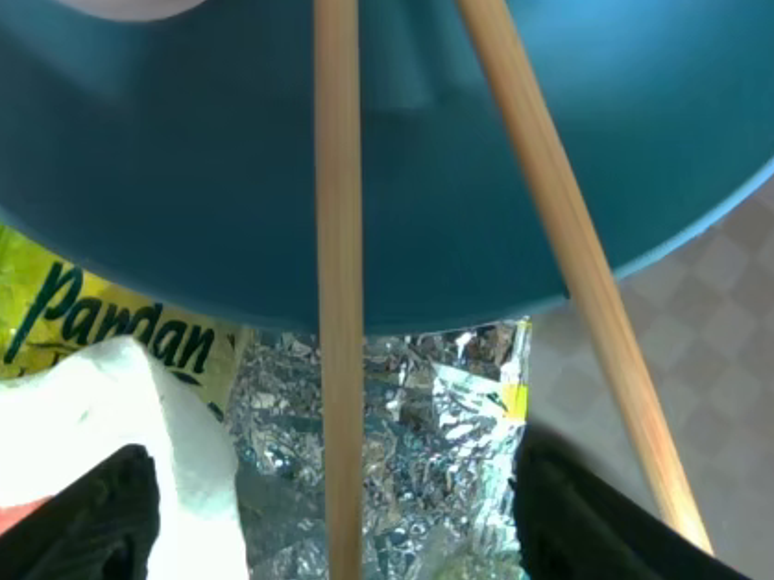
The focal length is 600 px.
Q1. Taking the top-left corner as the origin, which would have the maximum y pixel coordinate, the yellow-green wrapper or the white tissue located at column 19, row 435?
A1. The white tissue.

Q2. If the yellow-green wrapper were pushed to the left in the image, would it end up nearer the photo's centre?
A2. No.

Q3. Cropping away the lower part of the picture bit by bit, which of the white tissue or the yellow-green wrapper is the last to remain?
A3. The yellow-green wrapper.

